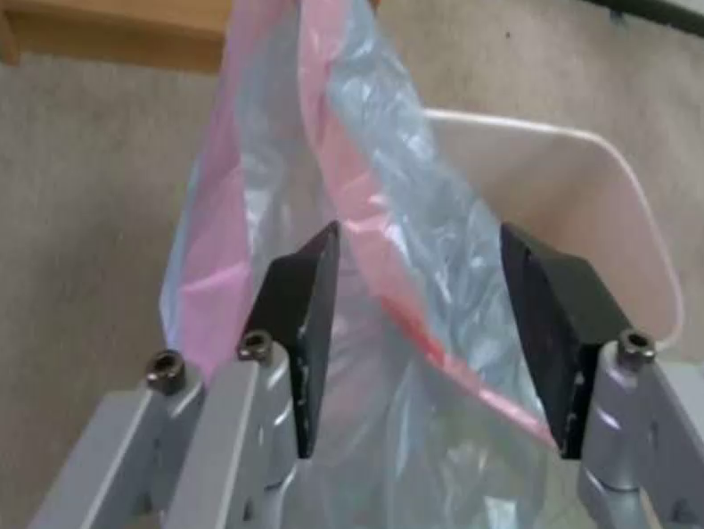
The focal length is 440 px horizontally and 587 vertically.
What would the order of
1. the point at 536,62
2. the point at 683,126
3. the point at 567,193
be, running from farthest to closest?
the point at 683,126 > the point at 536,62 > the point at 567,193

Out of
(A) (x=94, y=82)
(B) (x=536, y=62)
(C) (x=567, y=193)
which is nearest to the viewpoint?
(C) (x=567, y=193)

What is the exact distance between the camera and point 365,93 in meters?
0.22

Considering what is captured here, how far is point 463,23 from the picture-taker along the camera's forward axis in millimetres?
827

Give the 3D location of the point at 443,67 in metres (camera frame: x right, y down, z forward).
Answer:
(0.163, -0.263, 0.759)

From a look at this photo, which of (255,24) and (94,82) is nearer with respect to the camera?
(255,24)

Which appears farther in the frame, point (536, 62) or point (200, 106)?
point (536, 62)

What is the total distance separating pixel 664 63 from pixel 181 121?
1.25m

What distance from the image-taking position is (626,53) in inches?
41.49

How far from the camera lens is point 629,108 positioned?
0.97 m

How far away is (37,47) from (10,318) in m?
0.23

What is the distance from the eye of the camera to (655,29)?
1174 mm

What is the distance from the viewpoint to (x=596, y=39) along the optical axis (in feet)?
3.33

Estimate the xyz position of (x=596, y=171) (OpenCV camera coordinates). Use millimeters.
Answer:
(207, -59, 354)

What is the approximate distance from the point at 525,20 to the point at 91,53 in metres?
0.82

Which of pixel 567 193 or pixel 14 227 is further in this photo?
pixel 14 227

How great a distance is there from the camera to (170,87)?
545 millimetres

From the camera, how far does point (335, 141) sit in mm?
199

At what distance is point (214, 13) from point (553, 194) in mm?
415

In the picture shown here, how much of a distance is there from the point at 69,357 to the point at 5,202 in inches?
5.38

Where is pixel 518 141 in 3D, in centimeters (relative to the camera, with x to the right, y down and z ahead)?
(12.8, -7.1, 32.7)

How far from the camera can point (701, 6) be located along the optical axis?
118.9 cm

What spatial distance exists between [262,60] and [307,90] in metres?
0.03
